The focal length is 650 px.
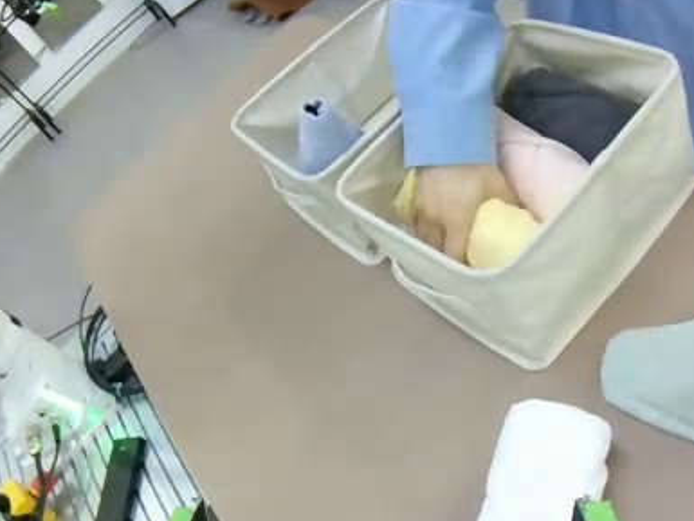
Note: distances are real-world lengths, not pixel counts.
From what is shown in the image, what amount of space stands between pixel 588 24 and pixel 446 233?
0.993ft

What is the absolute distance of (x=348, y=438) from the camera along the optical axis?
2.012ft

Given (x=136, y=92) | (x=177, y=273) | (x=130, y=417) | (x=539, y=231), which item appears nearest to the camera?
(x=539, y=231)

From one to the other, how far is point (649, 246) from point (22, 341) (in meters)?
0.90

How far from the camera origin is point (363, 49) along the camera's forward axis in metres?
0.82

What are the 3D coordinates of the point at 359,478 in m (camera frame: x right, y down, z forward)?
(0.011, 0.201, 0.582)

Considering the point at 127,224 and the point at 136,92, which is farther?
the point at 136,92

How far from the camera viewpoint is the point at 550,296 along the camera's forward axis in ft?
1.70

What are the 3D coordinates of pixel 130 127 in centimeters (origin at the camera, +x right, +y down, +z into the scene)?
(-119.4, -75.7, 346.0)

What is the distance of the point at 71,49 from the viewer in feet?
13.65

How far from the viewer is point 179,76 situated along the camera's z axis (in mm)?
3543

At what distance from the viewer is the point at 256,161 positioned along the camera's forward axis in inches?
37.74

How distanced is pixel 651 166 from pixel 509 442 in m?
0.27

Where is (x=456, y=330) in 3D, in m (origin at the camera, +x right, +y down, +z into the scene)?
(0.107, 0.068, 0.628)

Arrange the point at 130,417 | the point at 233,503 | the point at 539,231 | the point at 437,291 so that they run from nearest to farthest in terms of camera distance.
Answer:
the point at 539,231 → the point at 437,291 → the point at 233,503 → the point at 130,417

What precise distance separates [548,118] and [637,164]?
137mm

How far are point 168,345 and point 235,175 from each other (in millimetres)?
282

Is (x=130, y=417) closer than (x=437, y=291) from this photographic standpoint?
No

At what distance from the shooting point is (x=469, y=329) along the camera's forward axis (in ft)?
1.97

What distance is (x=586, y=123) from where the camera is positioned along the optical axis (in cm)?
60.1

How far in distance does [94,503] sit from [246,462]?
1.384 feet

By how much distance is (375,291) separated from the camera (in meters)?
0.70

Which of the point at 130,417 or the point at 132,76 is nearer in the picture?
the point at 130,417
